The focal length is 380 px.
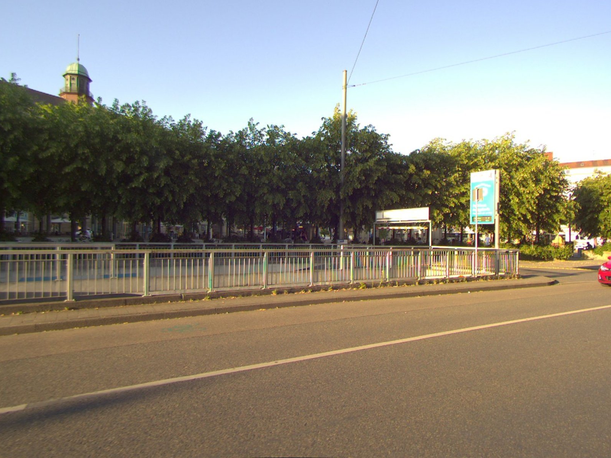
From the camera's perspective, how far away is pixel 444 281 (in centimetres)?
1219

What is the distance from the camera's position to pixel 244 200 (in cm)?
2116

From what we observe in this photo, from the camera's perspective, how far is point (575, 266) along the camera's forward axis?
848 inches

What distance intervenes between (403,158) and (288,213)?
7.87 metres

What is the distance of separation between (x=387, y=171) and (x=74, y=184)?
17123 mm

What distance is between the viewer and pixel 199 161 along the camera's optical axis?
1990 cm

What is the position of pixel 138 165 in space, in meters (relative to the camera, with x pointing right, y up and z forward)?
(-8.10, 2.97, 17.96)

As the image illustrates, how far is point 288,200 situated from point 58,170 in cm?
1133

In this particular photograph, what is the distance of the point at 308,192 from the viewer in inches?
839

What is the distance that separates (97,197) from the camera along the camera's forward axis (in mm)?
17089

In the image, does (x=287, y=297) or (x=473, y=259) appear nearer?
(x=287, y=297)

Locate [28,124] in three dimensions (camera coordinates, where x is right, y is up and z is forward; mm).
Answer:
(-11706, 4258, 15503)

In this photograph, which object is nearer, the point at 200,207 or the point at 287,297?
the point at 287,297

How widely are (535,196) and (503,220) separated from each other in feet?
9.78

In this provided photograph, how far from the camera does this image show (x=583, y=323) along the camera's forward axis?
22.4 ft

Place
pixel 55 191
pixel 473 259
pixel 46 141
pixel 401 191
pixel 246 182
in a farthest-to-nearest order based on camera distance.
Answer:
pixel 246 182 → pixel 401 191 → pixel 55 191 → pixel 46 141 → pixel 473 259

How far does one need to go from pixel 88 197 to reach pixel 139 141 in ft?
11.1

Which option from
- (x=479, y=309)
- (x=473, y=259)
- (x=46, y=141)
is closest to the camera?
(x=479, y=309)

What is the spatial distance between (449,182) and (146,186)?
1799cm

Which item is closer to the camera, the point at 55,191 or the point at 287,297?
the point at 287,297

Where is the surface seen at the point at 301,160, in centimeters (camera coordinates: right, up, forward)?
(-23, 362, 2054)

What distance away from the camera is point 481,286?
12.2 meters

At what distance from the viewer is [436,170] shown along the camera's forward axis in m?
24.2
